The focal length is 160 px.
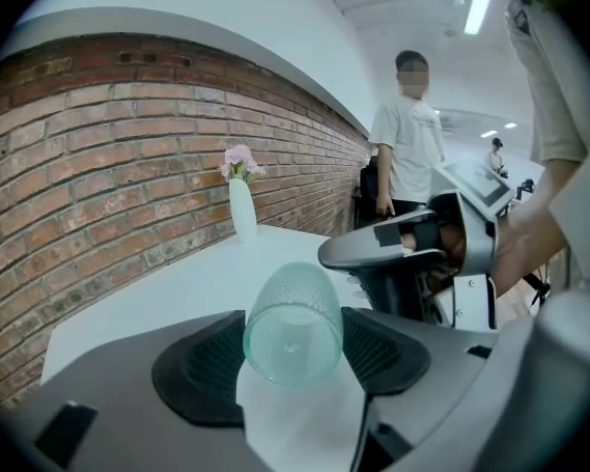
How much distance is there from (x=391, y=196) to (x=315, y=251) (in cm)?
64.7

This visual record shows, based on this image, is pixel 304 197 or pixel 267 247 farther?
pixel 304 197

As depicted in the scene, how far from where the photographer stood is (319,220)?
1.12m

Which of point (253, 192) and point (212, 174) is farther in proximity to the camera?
point (253, 192)

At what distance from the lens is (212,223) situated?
0.48m

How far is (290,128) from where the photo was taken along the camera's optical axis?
704mm

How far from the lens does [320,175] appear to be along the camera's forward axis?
102.6 centimetres

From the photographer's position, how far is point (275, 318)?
73 millimetres

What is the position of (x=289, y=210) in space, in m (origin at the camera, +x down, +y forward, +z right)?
(-0.137, 0.811, -0.027)

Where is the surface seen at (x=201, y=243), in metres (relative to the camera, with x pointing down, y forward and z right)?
(0.023, 0.462, -0.302)

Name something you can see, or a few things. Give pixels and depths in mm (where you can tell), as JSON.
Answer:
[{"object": "translucent green cup", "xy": [292, 317]}, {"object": "table", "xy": [178, 288], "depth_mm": 294}, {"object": "wall", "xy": [101, 173]}]

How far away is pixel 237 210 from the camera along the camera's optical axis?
0.46 m

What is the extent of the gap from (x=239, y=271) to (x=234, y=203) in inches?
8.22

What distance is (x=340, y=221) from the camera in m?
1.50

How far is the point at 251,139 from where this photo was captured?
0.54 metres

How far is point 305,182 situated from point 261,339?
0.90m

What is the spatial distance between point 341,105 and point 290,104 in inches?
16.93

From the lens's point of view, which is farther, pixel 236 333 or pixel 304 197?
pixel 304 197
